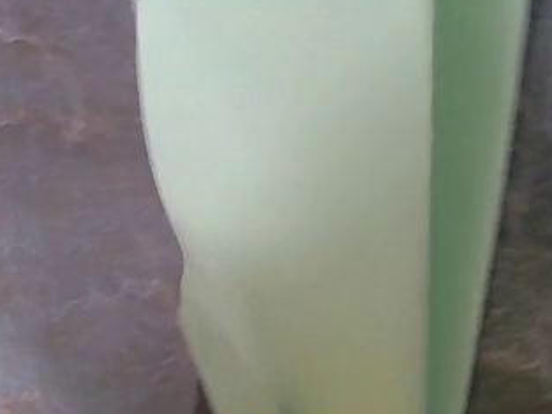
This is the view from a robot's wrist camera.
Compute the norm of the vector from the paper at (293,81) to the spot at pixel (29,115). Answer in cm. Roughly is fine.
Close to 9 cm.
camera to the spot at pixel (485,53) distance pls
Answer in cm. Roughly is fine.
I'd estimate 7 cm.
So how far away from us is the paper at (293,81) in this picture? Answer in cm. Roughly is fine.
The paper at (293,81) sits about 8 cm away.
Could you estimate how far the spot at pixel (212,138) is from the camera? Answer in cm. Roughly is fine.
Estimated at 10 cm.
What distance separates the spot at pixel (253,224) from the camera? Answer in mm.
Roughly 95 mm.
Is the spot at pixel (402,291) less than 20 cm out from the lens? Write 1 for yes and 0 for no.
1
